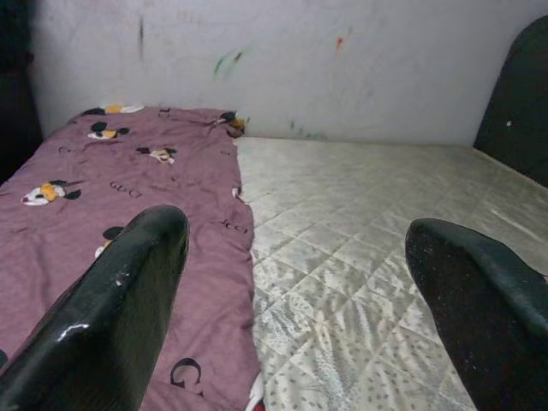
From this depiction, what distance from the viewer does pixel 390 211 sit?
96.0 centimetres

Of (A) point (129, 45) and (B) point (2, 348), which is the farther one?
(A) point (129, 45)

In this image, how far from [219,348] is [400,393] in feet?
0.862

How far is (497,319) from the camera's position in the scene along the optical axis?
6.5 cm

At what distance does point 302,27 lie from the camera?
126.2 centimetres

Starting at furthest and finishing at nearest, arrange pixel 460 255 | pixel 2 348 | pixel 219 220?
1. pixel 219 220
2. pixel 2 348
3. pixel 460 255

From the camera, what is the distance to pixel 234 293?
1.937ft

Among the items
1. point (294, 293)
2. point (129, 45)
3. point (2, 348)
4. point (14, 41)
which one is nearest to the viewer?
point (2, 348)

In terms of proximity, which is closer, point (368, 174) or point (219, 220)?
point (219, 220)

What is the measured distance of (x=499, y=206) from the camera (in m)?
1.065

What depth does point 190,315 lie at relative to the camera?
0.541 metres

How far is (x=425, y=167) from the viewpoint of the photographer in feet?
4.241

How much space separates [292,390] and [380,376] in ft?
0.443

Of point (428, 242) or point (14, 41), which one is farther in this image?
point (14, 41)

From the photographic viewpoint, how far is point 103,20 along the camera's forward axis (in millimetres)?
1159

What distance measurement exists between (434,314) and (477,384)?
0.064 ft

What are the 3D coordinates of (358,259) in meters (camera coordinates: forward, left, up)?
(0.756, -0.175, -0.121)

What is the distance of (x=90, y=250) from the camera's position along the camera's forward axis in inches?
26.32

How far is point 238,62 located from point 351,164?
22.03 inches

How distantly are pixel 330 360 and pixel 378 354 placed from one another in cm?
7.9

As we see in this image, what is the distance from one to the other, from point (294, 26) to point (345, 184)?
621 millimetres

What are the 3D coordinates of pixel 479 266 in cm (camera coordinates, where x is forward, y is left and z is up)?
(7.1, -4.1, -1.3)

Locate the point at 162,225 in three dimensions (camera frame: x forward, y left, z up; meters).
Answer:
(0.085, 0.028, -0.005)
